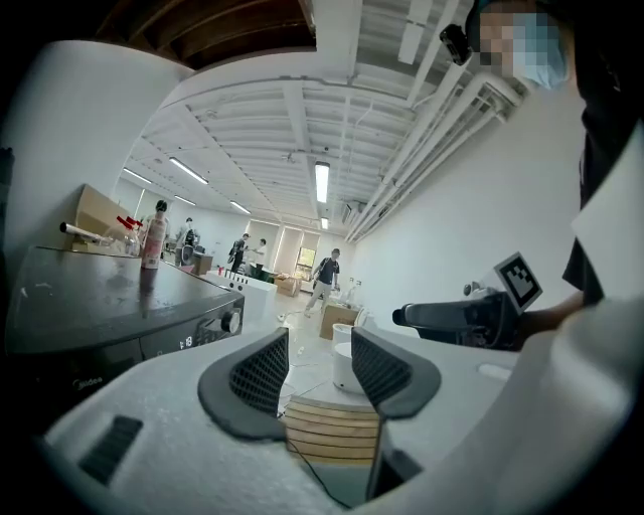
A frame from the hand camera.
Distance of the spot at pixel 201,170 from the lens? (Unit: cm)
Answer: Estimated at 297.0 centimeters.
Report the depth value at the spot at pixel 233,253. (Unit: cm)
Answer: Roughly 432.5 centimeters from the viewpoint.
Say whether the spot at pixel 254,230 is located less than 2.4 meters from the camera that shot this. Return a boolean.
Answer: False
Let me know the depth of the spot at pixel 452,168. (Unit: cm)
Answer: Roughly 113.1 centimeters from the viewpoint.
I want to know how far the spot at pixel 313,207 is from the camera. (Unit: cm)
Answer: 378.8 centimeters from the camera.
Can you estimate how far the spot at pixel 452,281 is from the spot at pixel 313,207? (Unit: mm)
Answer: About 3389 millimeters apart.
